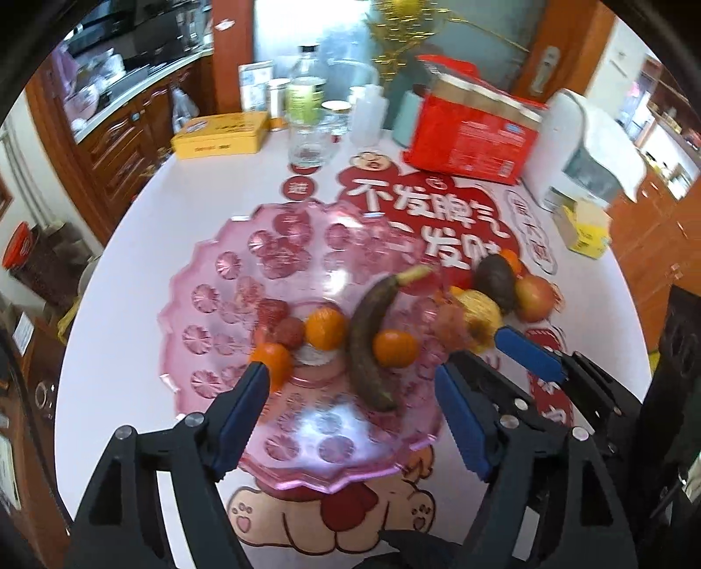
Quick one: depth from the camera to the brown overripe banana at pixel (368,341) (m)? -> Around 0.247 m.
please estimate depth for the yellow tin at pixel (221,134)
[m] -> The yellow tin at pixel (221,134) sits about 0.386 m away.
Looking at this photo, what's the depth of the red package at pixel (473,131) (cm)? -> Estimated at 37.7 cm.
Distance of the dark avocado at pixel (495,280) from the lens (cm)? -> Approximately 29.8 cm.
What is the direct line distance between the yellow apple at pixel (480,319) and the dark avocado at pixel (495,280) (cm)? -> I get 8.8 cm.
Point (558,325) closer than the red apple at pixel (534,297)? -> Nope.
